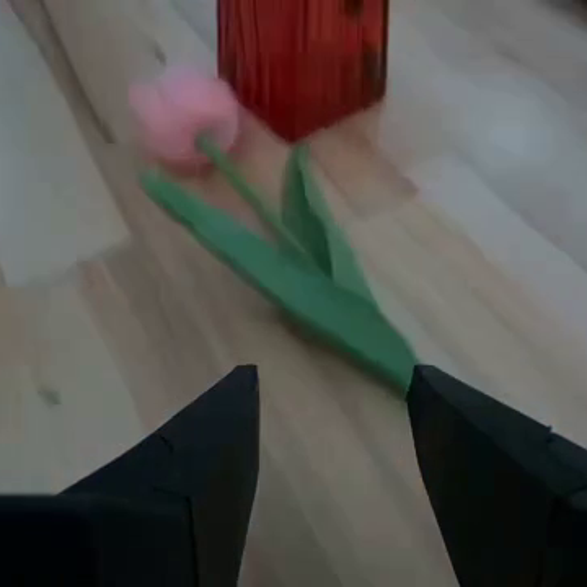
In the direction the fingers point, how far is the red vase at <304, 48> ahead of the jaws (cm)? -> 10.0 cm.
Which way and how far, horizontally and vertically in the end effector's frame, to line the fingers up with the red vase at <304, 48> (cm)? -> 0.6 cm left and 7.1 cm up.
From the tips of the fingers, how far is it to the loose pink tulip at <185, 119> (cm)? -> 11.6 cm.
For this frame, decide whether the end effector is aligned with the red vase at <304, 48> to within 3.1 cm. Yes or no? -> No.
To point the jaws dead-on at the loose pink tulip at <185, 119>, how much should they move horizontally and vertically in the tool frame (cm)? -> 4.7 cm left and 4.8 cm up.
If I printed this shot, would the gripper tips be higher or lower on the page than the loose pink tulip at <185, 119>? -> Lower.
